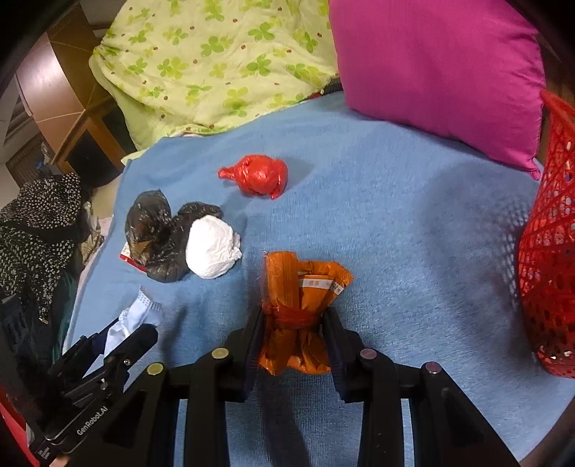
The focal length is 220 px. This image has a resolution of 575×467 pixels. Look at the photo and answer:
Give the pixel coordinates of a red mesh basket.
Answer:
(550, 251)

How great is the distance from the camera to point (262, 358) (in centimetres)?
11.1

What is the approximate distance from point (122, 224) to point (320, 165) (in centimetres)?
53.7

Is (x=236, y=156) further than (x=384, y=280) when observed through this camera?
Yes

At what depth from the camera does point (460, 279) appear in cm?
13.2

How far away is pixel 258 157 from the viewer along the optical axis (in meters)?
0.235

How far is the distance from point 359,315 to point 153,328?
0.516 ft

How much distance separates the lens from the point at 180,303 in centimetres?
21.5

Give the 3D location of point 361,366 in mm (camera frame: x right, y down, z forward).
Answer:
(26, 42, 72)

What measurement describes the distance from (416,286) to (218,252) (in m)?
0.168

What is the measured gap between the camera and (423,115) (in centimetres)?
21.1

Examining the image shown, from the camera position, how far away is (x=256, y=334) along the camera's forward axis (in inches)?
3.74

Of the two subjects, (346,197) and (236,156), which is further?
(236,156)

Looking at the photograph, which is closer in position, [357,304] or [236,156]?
[357,304]

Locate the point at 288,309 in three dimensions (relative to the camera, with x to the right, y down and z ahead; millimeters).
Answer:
(-1, 28, 111)

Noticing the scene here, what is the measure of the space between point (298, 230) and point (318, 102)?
463mm

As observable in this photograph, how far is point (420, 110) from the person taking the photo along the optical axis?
20.9cm

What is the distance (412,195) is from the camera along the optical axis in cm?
19.4
